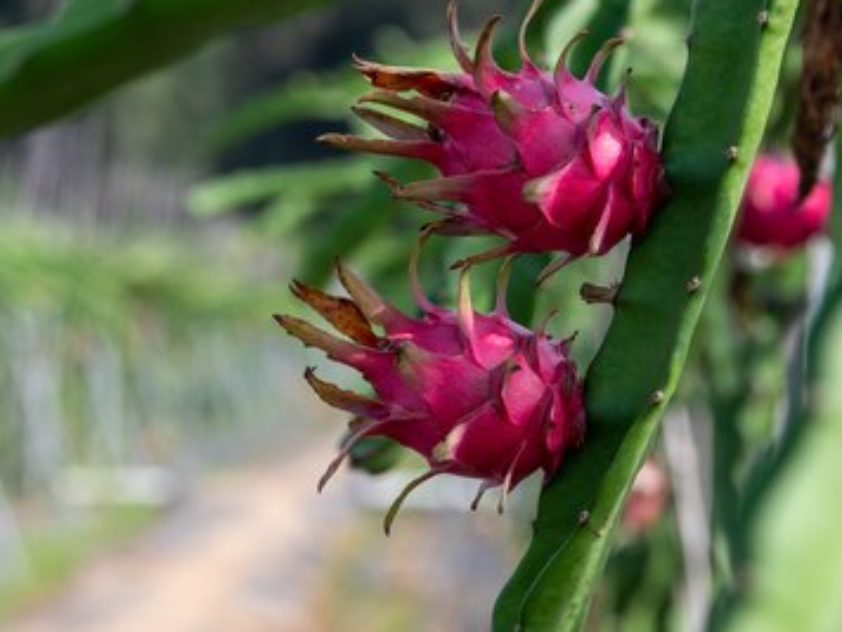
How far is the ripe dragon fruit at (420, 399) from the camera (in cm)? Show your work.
Edges: (304, 380), (581, 380)
Actual size: about 13.0 cm
Apparent size = 581 - 304 = 277 px
Focal length: about 3480 px
Distance from the camera = focal length * actual size / apparent size = 3480 * 13.0 / 277 = 163.3 cm
